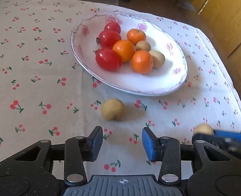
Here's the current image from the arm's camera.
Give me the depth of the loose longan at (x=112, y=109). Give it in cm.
Around 18.2 cm
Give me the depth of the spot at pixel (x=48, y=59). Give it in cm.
Around 21.3 cm
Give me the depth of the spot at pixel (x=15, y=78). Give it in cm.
Around 18.0 cm
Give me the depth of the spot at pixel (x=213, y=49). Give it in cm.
Around 37.1 cm
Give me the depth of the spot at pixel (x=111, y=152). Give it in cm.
Around 17.4 cm
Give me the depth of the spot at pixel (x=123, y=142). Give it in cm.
Around 18.4 cm
